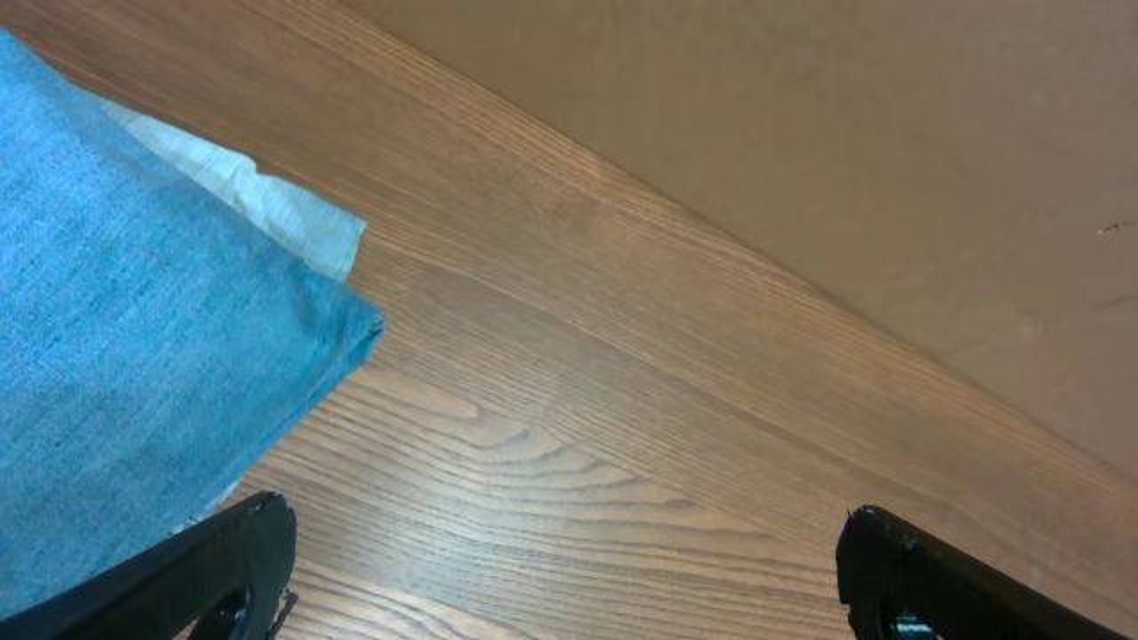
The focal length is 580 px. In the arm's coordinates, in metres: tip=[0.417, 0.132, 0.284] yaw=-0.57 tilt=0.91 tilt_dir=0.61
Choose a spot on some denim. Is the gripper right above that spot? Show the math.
Denim: pixel (144, 338)
Spot straight below the gripper: (351, 534)
Error right in the picture ≈ -0.113 m
Error up in the picture ≈ 0.086 m
Picture right, in the arm's axes = (cos(yaw), sin(yaw)) = (cos(-0.57), sin(-0.57)) = (0.842, -0.540)
Picture up, in the arm's axes = (-sin(yaw), cos(yaw)) = (0.540, 0.842)
Move = error right * picture right + error up * picture up = -0.113 * (0.842, -0.540) + 0.086 * (0.540, 0.842) = (-0.049, 0.133) m
New position = tip + move = (0.417, 0.132) + (-0.049, 0.133) = (0.368, 0.265) m
Distance to move = sqrt((-0.049)^2 + 0.133^2) = 0.142 m
Lined up (within 0.02 m)? 0.142 >= 0.02, so no
